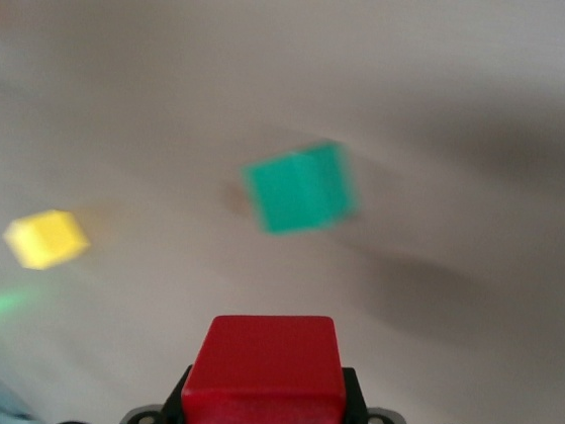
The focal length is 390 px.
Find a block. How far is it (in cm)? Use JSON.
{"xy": [264, 399], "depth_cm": 11.9}
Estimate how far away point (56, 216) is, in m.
0.47
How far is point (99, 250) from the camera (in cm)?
46.7
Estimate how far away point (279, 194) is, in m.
0.25
